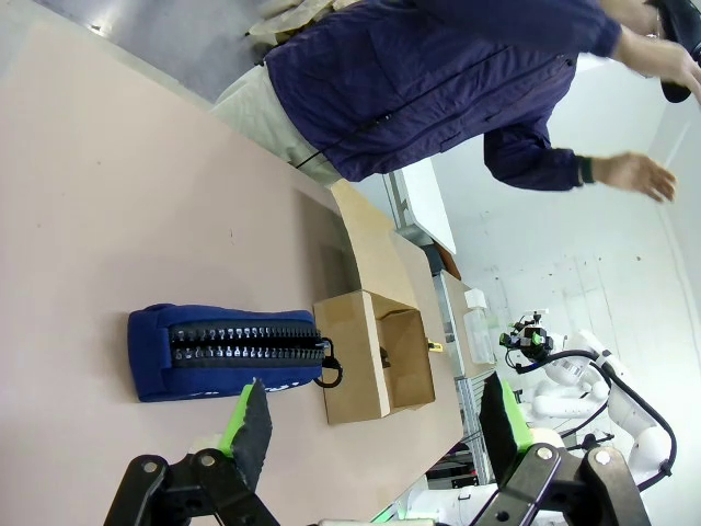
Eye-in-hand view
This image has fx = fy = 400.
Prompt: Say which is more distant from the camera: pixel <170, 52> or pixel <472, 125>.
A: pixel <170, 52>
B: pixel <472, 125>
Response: A: pixel <170, 52>

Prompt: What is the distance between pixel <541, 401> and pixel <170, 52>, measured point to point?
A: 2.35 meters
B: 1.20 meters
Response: A: 2.35 meters

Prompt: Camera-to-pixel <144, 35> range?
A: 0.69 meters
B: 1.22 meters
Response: B: 1.22 meters

